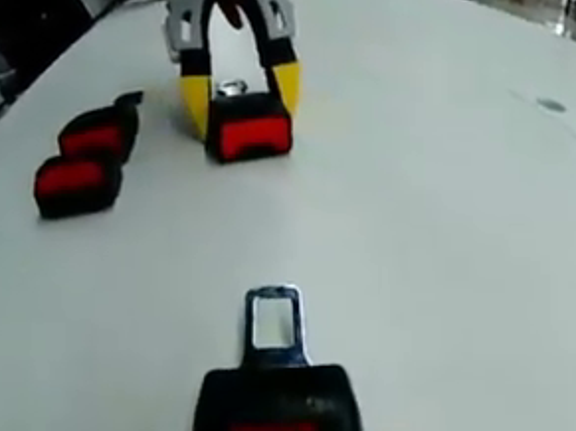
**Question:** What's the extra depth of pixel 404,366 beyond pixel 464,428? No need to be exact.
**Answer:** 2 centimetres

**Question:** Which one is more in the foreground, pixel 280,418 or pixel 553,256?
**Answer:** pixel 280,418

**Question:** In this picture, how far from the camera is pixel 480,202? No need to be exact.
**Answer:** 24 centimetres

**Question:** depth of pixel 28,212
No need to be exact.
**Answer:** 24 centimetres

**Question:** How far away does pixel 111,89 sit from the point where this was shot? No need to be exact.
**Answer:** 43 centimetres

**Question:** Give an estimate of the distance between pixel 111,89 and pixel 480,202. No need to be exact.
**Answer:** 39 centimetres

